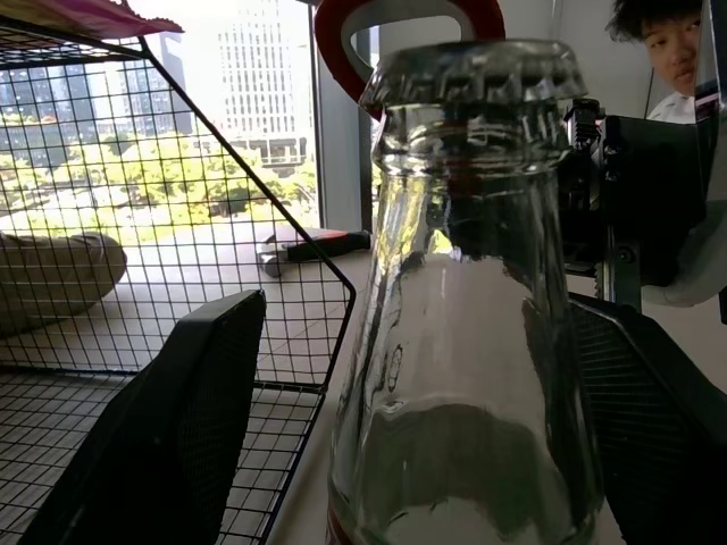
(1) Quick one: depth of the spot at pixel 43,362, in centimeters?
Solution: 31.4cm
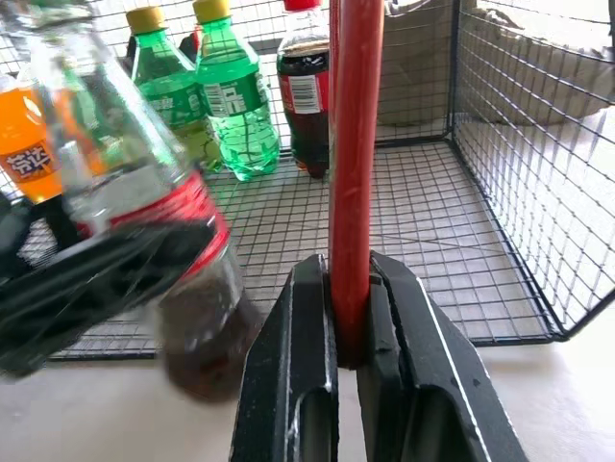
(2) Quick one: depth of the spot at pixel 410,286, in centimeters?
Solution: 7.6cm
